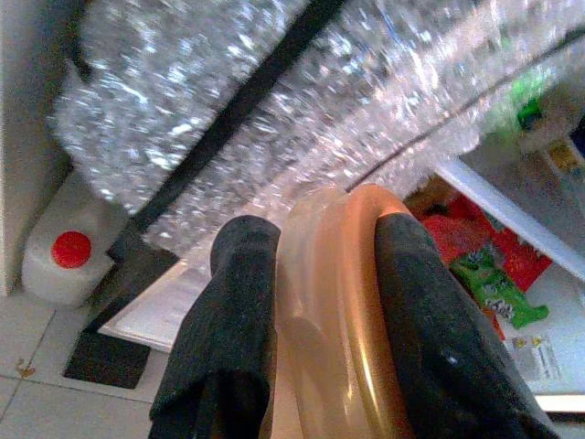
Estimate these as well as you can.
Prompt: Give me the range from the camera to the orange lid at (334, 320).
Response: The orange lid at (334, 320) appears at a camera distance of 6.7 cm.

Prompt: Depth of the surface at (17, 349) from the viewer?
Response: The surface at (17, 349) sits 56.8 cm from the camera.

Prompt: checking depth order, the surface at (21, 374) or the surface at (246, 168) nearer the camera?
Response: Comparing how far the surface at (21, 374) and the surface at (246, 168) are from the camera, the nearer is the surface at (246, 168).

